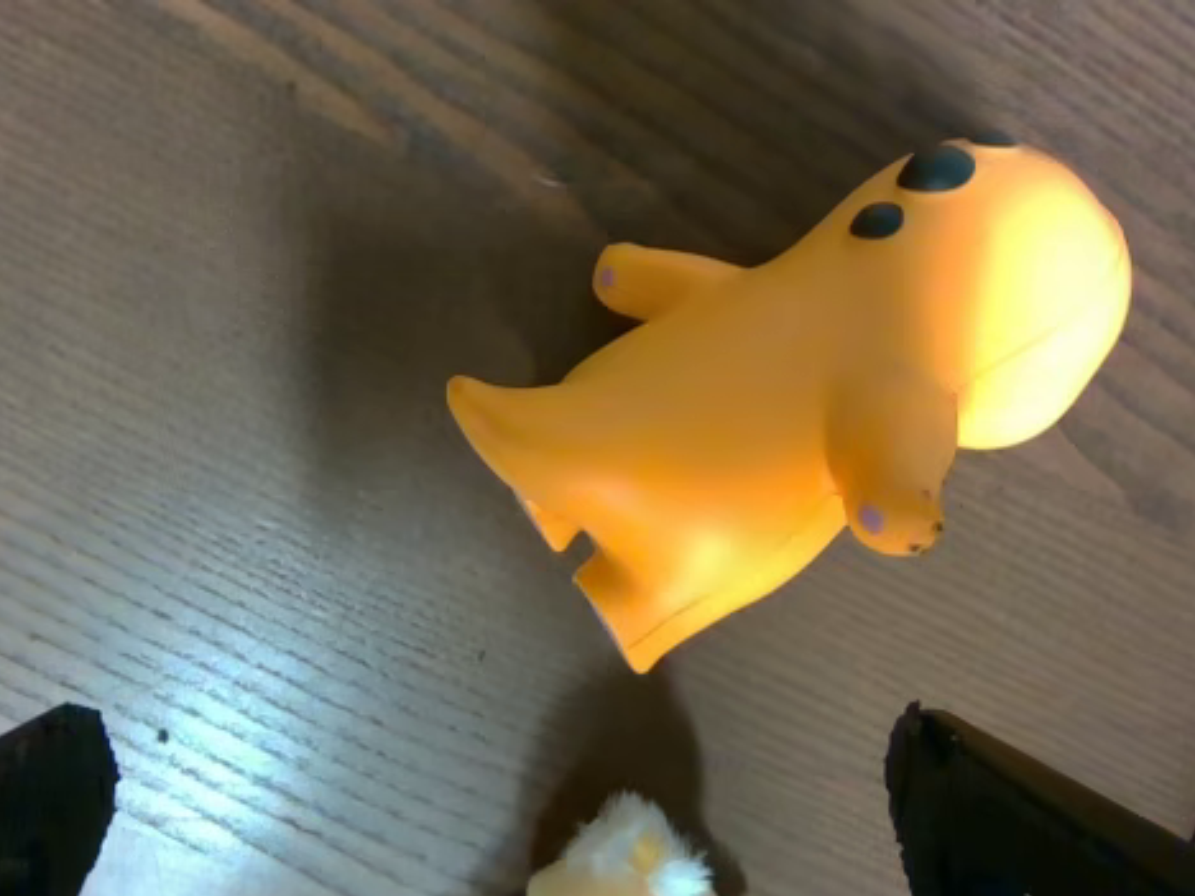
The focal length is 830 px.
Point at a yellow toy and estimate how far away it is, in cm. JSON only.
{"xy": [759, 425], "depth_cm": 15.4}
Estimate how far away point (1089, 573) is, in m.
0.230
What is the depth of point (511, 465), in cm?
15.3
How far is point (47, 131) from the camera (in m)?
0.193
